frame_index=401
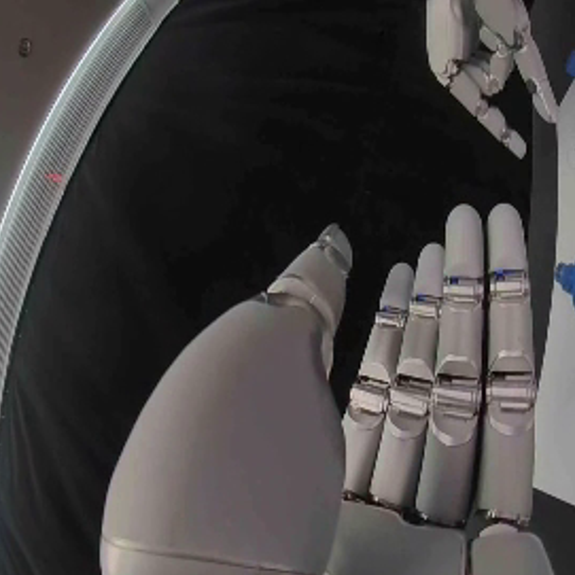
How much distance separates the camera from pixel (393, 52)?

30.9 in

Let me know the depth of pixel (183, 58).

39.7 in

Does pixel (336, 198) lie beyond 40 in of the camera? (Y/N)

N

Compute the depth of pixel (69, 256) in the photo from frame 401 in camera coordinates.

34.1 in

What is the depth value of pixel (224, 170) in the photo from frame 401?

30.3 in

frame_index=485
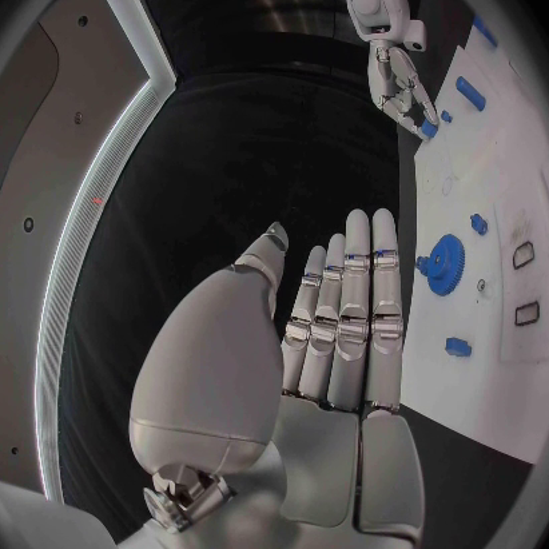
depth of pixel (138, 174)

32.7 in

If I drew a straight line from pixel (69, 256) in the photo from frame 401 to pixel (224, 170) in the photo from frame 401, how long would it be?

24.5 in

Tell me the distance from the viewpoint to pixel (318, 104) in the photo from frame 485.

32.1 in

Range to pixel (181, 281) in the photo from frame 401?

27.6 in

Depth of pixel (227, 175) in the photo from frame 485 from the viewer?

28.7 in

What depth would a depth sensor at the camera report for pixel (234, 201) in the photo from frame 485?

27.1 in

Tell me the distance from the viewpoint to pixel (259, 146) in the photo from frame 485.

30.0 in

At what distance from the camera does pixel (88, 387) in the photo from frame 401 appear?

27.2 in

